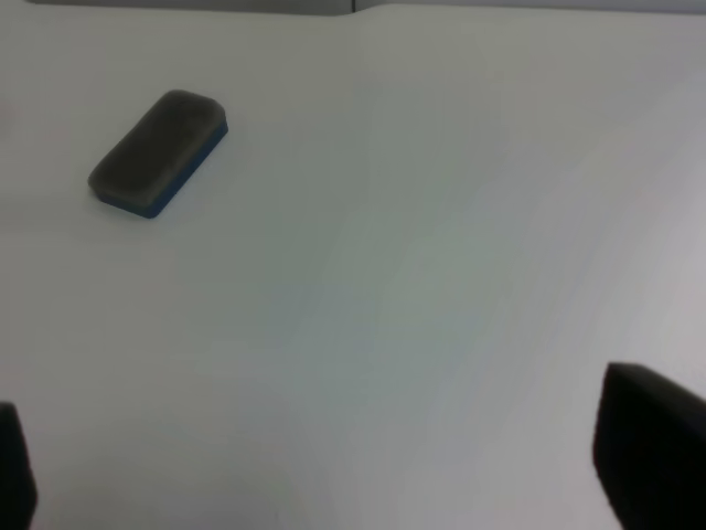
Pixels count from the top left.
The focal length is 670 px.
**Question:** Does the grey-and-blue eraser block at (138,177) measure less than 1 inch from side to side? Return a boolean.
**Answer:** false

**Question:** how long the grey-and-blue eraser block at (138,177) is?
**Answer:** roughly 4.4 inches

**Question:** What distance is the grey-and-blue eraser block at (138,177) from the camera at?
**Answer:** roughly 19.0 inches

